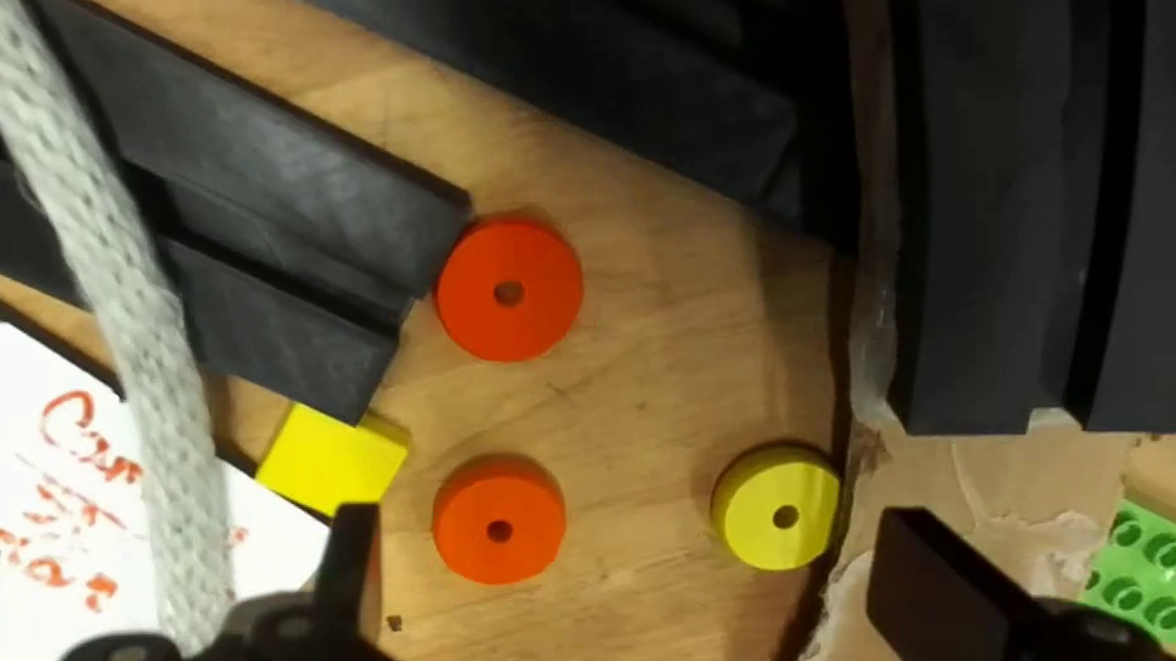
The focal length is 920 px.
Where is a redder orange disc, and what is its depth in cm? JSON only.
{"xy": [508, 253], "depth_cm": 22.0}
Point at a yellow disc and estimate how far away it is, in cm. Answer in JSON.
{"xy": [760, 499], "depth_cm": 25.3}
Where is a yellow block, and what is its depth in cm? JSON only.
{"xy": [336, 459], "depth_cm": 23.8}
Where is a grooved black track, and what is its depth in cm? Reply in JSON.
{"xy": [279, 160], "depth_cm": 20.5}
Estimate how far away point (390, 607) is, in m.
0.27
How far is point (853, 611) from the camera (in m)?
0.26
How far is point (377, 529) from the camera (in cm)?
14.8
